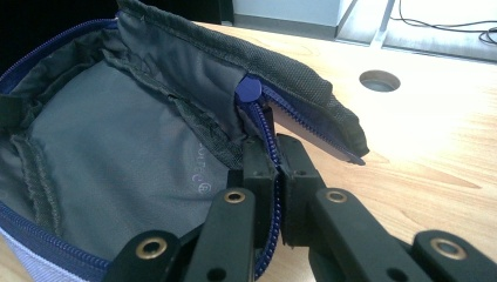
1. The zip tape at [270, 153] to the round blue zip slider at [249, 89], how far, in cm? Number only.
3.7
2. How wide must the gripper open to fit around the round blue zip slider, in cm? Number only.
1.2
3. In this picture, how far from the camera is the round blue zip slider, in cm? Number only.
11.8
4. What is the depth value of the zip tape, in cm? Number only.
9.6
